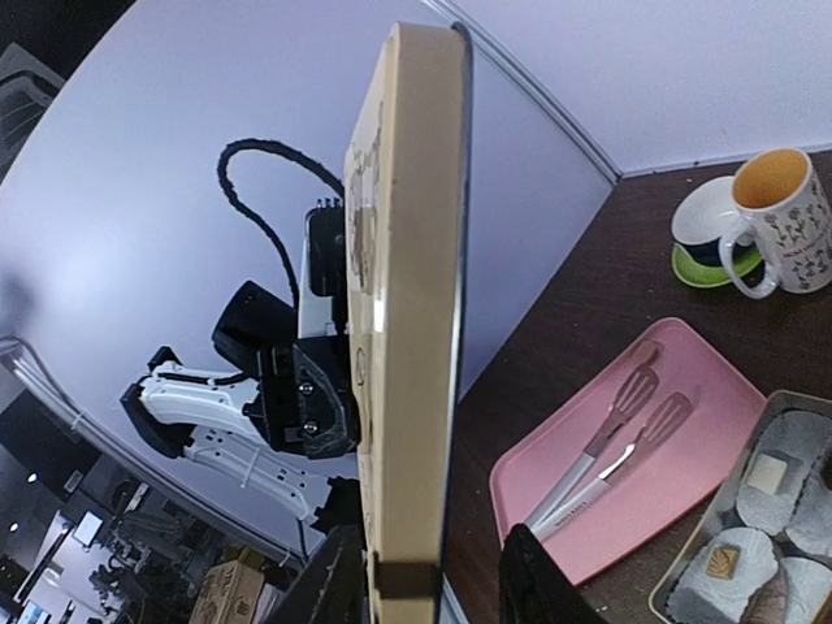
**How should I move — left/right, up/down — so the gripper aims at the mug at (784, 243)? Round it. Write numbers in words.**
Thirty-one centimetres to the right and two centimetres up

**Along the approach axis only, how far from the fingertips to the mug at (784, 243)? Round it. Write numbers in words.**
Twenty-three centimetres

